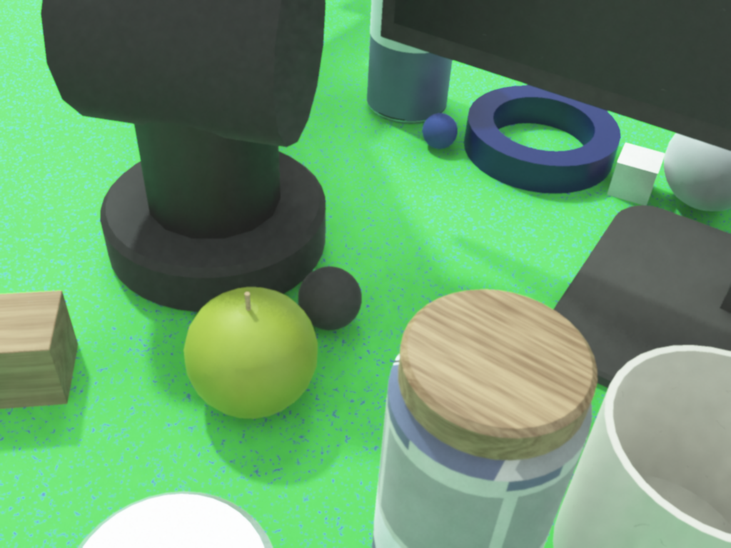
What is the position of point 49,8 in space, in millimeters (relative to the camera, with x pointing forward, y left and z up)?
(363, 147, 123)

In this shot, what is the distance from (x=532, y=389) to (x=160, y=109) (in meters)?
0.24

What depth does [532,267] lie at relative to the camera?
498 millimetres

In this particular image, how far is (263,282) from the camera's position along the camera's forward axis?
44.7cm

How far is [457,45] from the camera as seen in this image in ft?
1.48

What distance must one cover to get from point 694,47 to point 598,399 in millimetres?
186

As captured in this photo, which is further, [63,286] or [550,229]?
[550,229]

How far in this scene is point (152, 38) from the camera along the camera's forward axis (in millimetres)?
359

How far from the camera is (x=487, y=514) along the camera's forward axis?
24.6cm

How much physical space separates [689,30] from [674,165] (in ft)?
0.55

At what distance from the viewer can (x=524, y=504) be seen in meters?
0.24

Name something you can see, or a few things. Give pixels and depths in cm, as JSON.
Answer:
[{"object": "ball", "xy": [440, 130], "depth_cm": 57.6}]

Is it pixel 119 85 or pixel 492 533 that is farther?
pixel 119 85

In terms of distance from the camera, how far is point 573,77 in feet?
1.38

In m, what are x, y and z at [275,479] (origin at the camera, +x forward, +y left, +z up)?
(0.374, 0.043, -0.099)

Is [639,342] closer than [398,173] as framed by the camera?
Yes

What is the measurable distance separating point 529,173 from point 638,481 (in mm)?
313

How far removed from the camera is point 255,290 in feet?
1.27
